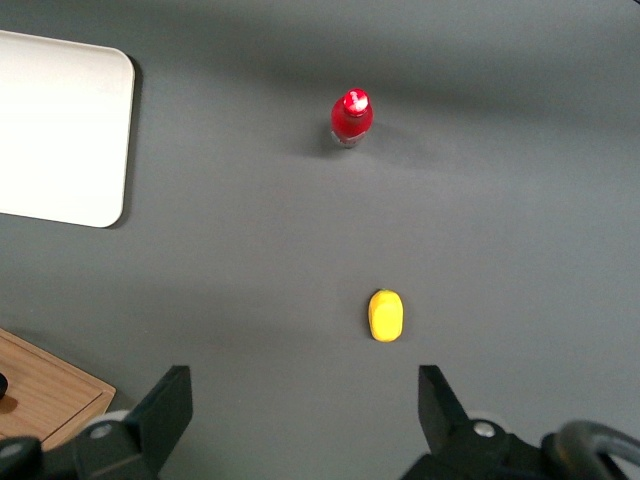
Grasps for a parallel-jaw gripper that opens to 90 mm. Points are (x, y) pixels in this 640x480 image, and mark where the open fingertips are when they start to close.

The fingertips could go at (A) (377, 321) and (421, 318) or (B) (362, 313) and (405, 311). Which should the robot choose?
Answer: B

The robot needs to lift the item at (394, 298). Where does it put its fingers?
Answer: [[361, 312], [406, 312]]

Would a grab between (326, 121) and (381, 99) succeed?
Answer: Yes

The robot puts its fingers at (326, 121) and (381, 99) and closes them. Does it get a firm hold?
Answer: Yes

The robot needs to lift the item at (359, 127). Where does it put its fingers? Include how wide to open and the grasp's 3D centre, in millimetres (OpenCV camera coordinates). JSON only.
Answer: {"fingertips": [[333, 79], [369, 143]], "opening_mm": 81, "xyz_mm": [30, -143, 428]}

